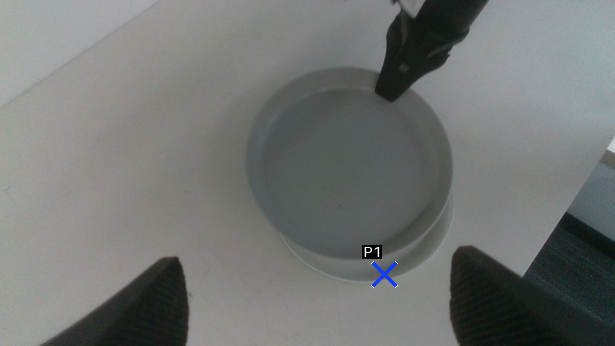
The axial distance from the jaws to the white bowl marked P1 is 25.5cm.
